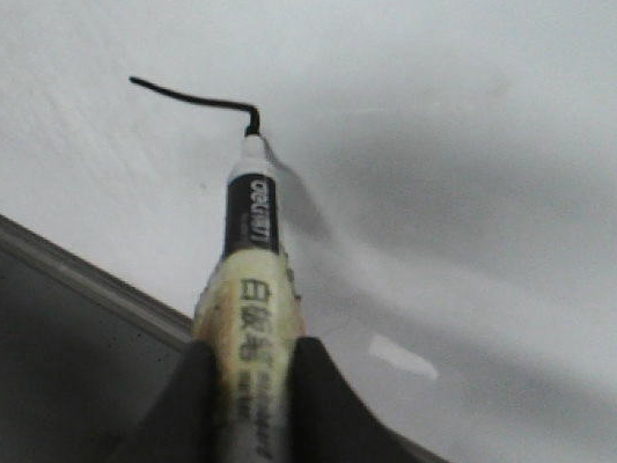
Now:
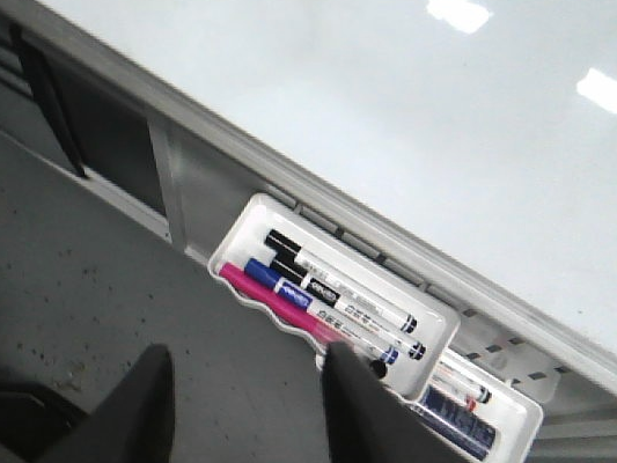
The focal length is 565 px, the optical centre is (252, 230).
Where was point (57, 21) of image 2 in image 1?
[35, 238]
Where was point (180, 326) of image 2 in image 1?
hidden
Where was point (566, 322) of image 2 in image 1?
out of view
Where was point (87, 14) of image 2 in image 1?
[66, 228]
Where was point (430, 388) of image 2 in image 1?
out of view
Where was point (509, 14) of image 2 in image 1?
out of view
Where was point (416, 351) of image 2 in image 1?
out of view
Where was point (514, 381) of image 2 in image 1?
out of view
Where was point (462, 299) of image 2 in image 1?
out of view
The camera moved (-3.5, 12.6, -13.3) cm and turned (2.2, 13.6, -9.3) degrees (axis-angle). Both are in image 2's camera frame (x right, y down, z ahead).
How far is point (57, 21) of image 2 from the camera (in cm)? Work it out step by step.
Match in image 1: (35, 238)
Lens distortion: small
Without the rotation = (35, 238) rotated by (-2.2, -13.6, 9.3) degrees = (-137, 210)
Parallax in x = -137 - 57 = -194 px
Pixels from centre = -137 - 252 = -389 px
Depth = (focal length * move right - pixels from centre * move ahead) / parallax = (565 * (-3.5) - (-389) * (-13.3)) / (-194) = (-1977.5 - 5173.7) / (-194) = -7151.2 / (-194) = 36.9 cm
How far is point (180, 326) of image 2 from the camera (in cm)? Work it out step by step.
Match in image 1: hidden, so can't triangulate
Depth ~ 114.7 cm
